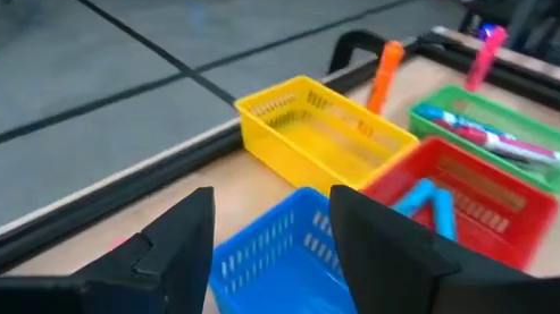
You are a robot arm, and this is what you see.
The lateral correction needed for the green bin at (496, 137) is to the right.
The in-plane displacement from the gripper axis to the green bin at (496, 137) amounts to 24.2 cm right and 6.5 cm down.
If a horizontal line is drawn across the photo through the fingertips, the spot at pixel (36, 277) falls below it.
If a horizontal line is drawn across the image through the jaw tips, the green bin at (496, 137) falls above it.
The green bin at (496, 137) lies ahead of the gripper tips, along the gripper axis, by 24.6 cm.
